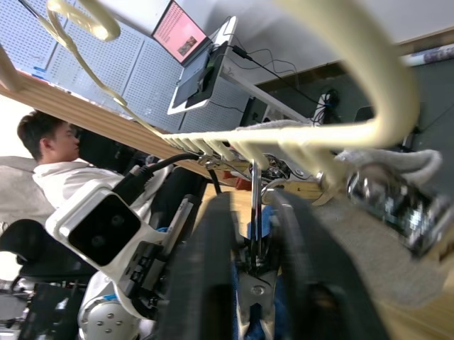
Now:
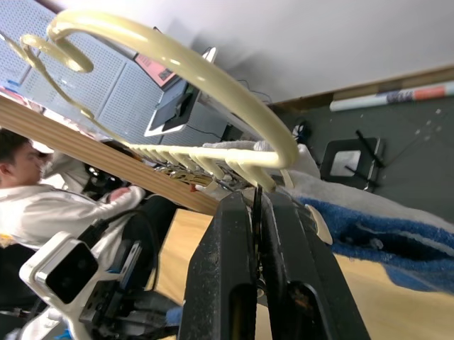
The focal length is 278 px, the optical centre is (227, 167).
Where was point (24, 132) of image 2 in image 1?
[57, 114]
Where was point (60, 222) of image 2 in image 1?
hidden
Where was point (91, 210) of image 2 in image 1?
hidden
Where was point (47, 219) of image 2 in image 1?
hidden
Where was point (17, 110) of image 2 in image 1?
[49, 92]
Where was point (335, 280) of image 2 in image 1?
on the gripper
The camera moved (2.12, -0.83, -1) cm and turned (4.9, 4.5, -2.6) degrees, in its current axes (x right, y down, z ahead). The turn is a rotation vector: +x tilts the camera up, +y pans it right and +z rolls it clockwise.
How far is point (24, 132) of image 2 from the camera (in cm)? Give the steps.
Same point in image 1: (57, 114)
Lens distortion: small
Corrected for the turn = (57, 114) rotated by (-4.9, -4.5, 2.6) degrees = (30, 128)
Parallax in x = 30 − 24 = 6 px, too small to triangulate
Depth by eye ≈ 53.9 cm
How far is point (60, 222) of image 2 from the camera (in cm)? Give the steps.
Same point in image 1: hidden, so can't triangulate
Depth by eye ≈ 94.5 cm
